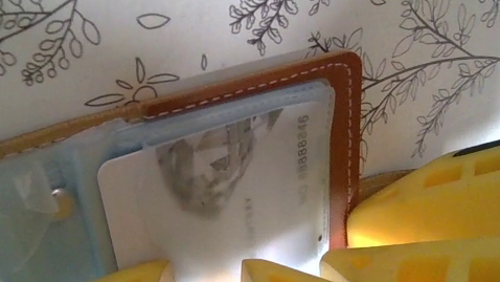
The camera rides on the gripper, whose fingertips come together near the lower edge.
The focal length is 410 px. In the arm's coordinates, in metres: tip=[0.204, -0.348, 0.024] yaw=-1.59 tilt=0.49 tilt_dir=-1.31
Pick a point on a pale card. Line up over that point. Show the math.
Pale card: at (217, 191)
Where the gripper would land: (199, 267)
Error right in the image ≈ 0.004 m
Error up in the image ≈ 0.019 m
Image right, in the arm's axes = (cos(yaw), sin(yaw)) = (cos(-1.59), sin(-1.59)) = (-0.019, -1.000)
Image up, in the arm's axes = (-sin(yaw), cos(yaw)) = (1.000, -0.019)
Move = error right * image right + error up * image up = 0.004 * (-0.019, -1.000) + 0.019 * (1.000, -0.019) = (0.019, -0.004) m
New position = tip + move = (0.204, -0.348) + (0.019, -0.004) = (0.223, -0.352) m
Length of the move = sqrt(0.019^2 + (-0.004)^2) = 0.019 m
Lined up already (within 0.02 m)? 0.019 < 0.02, so yes
